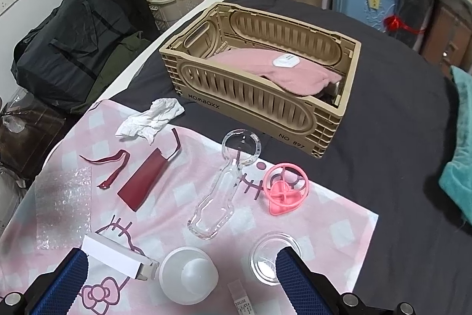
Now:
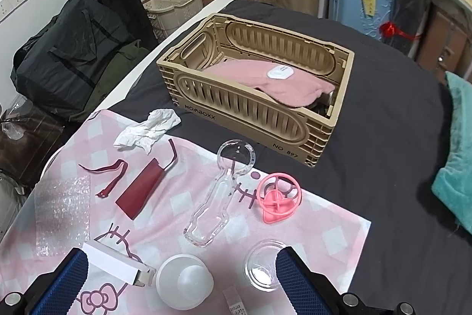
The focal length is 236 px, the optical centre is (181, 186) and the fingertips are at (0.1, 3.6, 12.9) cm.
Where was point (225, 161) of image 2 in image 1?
[230, 151]
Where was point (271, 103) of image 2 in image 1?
[277, 92]
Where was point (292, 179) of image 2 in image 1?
[300, 169]
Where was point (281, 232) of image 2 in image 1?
[287, 224]
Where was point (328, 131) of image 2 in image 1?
[337, 121]
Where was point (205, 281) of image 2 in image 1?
[209, 275]
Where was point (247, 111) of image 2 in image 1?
[252, 99]
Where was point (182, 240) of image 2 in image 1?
[186, 232]
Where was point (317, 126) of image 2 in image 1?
[325, 115]
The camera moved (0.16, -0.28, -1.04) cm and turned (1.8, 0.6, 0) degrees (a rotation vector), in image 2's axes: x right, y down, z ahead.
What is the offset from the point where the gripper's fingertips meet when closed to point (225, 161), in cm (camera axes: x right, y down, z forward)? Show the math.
Match in image 1: (230, 151)
Lens distortion: small
Without the rotation = (230, 151) rotated by (-1.8, -0.6, 0) degrees = (227, 159)
Disparity in x = 227 - 225 = 2 px, too small to triangulate
Depth ≈ 37.4 cm
Right of the camera = (x - centre x) * depth / focal length = (225 - 181) * 37.4 / 236 = 7.0 cm
Down from the camera = (y - centre y) * depth / focal length = (161 - 186) * 37.4 / 236 = -4.0 cm
Offset = (right, down, depth) - fingertips = (7.0, -4.0, 37.4) - (0.1, 3.6, 12.9) = (6.9, -7.6, 24.5) cm
If I closed now, would that point be between the fingertips? no
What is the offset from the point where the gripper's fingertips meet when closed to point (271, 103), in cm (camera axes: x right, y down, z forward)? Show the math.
Match in image 1: (277, 92)
Lens distortion: too large to triangulate
Depth ≈ 28.1 cm
Right of the camera ≈ 11.8 cm
Down from the camera ≈ -10.9 cm
Offset = (right, down, depth) - fingertips = (11.8, -10.9, 28.1) - (0.1, 3.6, 12.9) = (11.7, -14.5, 15.2) cm
If I closed now, would that point be between the fingertips? no
